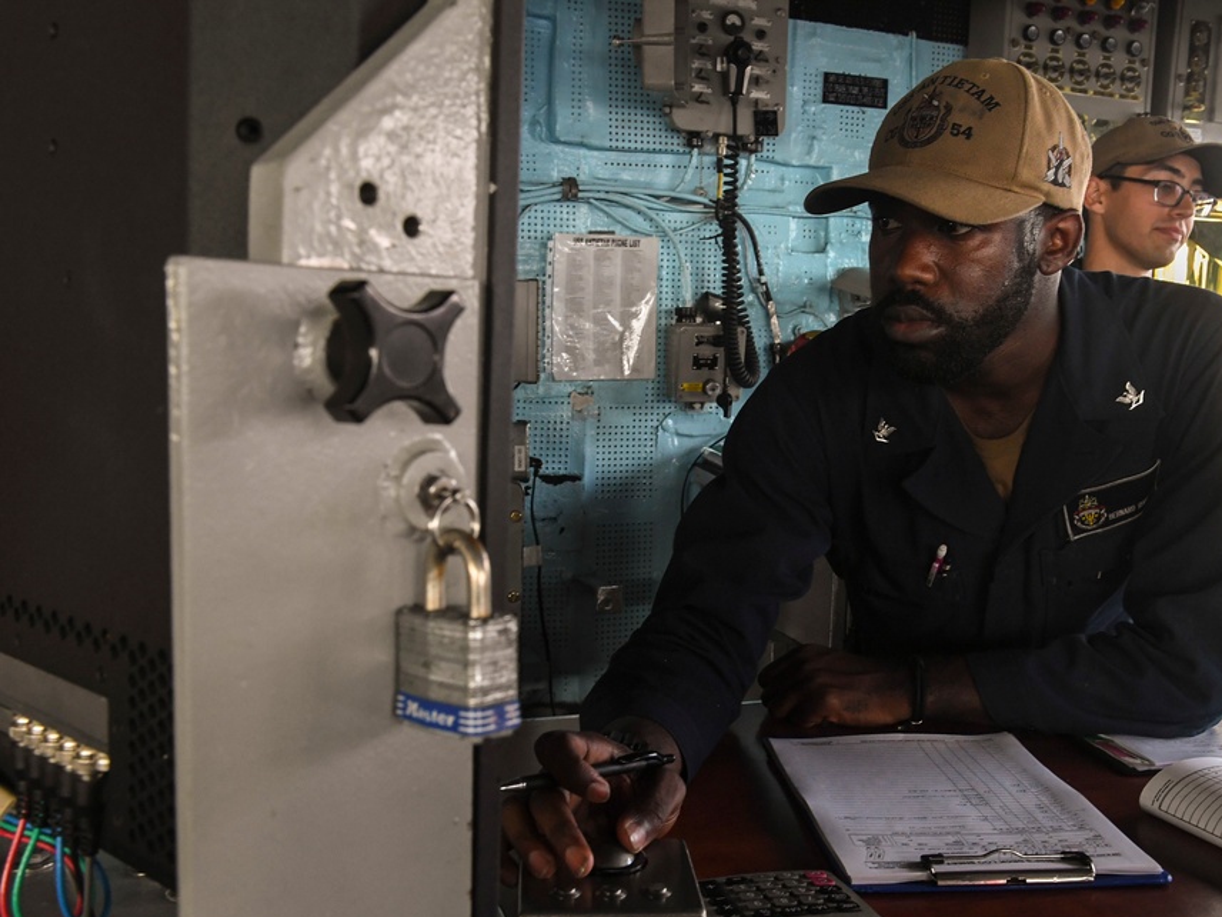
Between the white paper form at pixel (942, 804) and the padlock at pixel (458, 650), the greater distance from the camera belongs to the white paper form.
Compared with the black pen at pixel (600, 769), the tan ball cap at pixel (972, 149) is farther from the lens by 350 mm.
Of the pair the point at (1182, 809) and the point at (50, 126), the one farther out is the point at (1182, 809).
